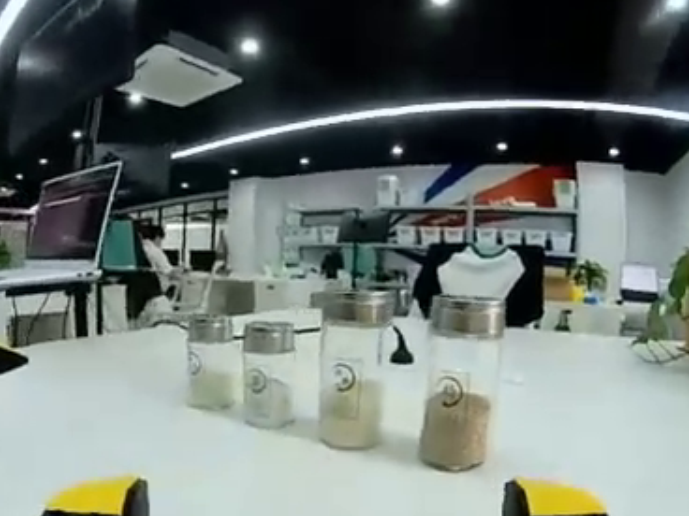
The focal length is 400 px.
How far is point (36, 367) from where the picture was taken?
400 mm

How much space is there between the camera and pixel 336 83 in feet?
12.75

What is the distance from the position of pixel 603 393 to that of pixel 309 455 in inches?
15.47

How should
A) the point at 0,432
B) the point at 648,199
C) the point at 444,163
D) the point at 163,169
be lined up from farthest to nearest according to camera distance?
the point at 444,163 → the point at 648,199 → the point at 163,169 → the point at 0,432

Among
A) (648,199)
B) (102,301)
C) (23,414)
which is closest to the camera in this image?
(23,414)

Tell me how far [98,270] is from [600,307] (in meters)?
2.77

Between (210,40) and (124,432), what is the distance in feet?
11.49

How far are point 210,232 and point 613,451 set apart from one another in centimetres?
600.4

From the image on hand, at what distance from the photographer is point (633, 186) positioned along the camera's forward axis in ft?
13.64

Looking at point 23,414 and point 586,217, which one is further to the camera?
point 586,217

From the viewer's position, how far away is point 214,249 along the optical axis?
578.1 centimetres

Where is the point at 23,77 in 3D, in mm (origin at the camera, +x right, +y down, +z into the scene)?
(-892, -562, 759)

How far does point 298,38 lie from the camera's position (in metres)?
3.04

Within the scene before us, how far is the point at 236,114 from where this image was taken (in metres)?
4.61

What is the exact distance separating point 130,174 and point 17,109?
114.6 cm

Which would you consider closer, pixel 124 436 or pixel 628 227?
pixel 124 436

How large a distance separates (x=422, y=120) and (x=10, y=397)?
202.66 inches

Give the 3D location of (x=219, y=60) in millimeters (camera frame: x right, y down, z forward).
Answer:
(-1003, -1684, 2899)

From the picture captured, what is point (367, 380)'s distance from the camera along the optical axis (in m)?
0.28

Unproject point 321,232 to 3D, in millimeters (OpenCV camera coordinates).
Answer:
(-346, -380, 5888)

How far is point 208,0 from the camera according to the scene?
93.93 inches

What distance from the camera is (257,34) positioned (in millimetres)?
2938

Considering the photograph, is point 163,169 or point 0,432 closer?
point 0,432
